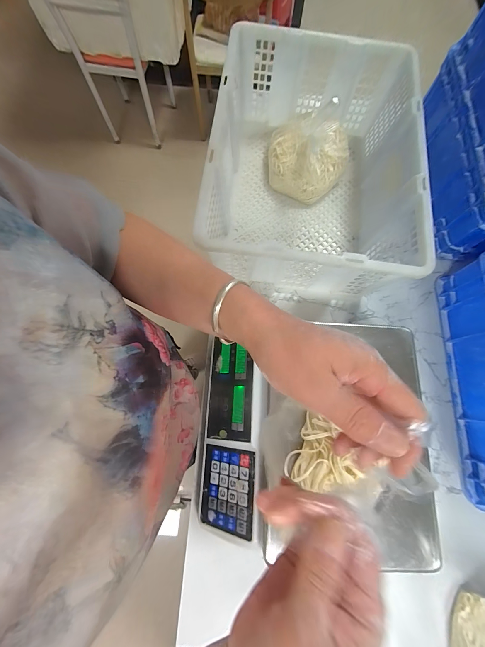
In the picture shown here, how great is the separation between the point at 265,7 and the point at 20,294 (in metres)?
1.737

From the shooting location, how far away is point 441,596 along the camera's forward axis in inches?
16.73

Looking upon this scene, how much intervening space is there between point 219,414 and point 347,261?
30.4 cm

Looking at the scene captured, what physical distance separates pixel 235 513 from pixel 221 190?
51.5cm

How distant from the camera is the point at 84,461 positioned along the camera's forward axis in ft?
0.542

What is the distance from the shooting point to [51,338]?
0.159 metres

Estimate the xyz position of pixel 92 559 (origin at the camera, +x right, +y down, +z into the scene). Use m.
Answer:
(-0.097, 0.153, 0.174)

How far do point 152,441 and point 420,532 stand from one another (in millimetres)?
380

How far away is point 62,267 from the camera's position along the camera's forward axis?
0.524 ft

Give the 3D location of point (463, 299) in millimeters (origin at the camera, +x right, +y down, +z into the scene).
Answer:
(401, -44, 486)

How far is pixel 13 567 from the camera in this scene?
5.15 inches

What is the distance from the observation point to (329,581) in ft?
0.461

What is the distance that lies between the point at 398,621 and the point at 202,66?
80.31 inches

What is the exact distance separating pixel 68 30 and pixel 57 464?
1.931 metres

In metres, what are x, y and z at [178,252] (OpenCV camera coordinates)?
(-0.057, -0.063, 0.238)

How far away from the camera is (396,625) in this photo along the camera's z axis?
421 millimetres

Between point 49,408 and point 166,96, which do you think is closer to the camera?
point 49,408

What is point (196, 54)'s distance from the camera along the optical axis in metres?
1.309

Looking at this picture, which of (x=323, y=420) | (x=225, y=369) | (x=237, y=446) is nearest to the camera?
(x=323, y=420)

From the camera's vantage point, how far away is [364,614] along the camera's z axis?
0.459 ft

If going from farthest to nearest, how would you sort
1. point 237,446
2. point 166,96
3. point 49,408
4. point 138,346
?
point 166,96 → point 237,446 → point 138,346 → point 49,408

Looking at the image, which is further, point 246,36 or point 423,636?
point 246,36

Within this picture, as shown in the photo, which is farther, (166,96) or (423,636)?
(166,96)
